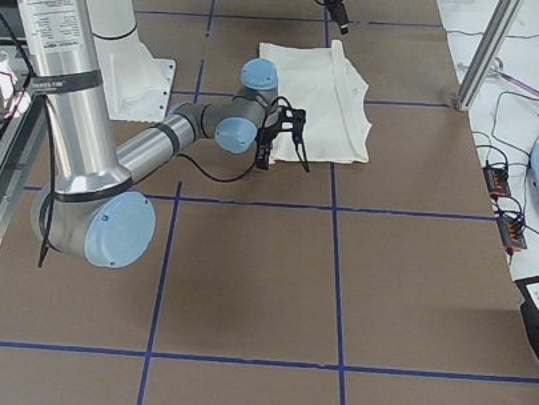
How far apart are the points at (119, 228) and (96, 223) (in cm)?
3.3
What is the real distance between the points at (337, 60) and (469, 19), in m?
0.712
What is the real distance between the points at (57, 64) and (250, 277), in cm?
64.3
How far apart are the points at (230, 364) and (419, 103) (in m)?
0.955
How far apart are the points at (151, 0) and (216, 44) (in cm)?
35.0
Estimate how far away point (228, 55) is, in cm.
157.9
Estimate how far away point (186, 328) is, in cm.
105.4
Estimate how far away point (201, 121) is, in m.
1.030
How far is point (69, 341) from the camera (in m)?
1.032
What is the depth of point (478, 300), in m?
1.089
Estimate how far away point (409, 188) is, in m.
1.270
